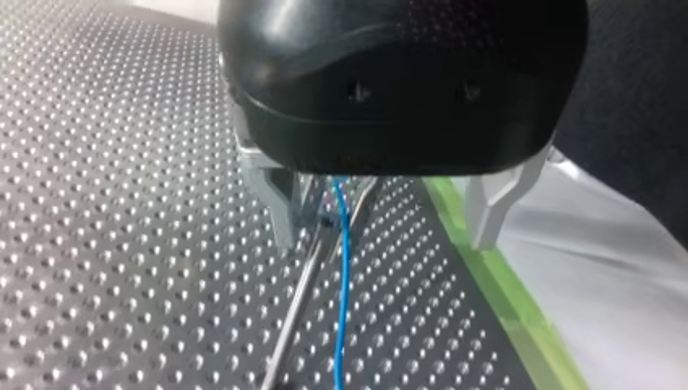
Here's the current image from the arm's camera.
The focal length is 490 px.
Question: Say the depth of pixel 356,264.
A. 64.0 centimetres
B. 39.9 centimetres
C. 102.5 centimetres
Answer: B.

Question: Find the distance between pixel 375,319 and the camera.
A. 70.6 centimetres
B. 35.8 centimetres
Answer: B.

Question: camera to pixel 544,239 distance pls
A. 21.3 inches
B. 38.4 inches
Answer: A.

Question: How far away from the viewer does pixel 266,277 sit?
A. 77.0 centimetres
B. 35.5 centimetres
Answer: B.

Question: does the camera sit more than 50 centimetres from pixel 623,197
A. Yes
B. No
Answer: A.

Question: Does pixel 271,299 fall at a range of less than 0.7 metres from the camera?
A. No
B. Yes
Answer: B.

